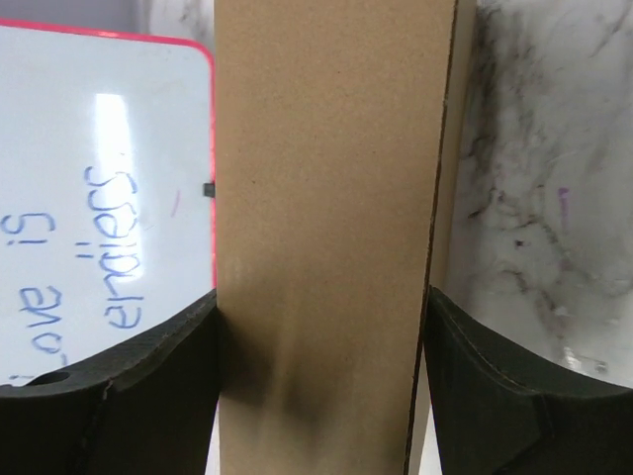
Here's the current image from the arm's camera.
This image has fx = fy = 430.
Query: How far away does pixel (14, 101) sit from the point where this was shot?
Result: 40.4 centimetres
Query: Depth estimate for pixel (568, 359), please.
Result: 24.5 centimetres
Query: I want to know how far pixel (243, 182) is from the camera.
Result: 11.9 centimetres
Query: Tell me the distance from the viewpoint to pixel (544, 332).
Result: 25.2 centimetres
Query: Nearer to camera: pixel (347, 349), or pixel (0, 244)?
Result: pixel (347, 349)
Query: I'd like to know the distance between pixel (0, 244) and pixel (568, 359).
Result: 51.5 centimetres
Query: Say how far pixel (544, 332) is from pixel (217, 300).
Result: 21.3 centimetres
